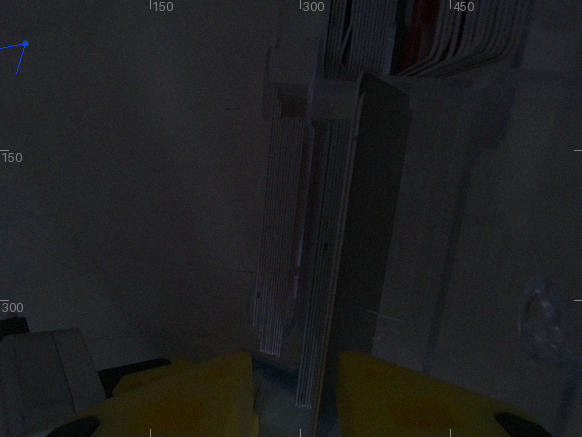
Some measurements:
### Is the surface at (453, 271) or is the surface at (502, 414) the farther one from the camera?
The surface at (453, 271)

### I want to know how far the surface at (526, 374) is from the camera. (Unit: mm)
172 millimeters

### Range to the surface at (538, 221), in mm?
160 millimeters

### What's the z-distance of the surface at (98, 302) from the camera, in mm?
247 millimeters

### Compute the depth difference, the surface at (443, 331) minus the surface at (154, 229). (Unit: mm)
-42 millimeters

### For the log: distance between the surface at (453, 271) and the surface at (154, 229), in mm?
153 millimeters

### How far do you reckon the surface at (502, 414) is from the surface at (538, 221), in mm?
120 millimeters

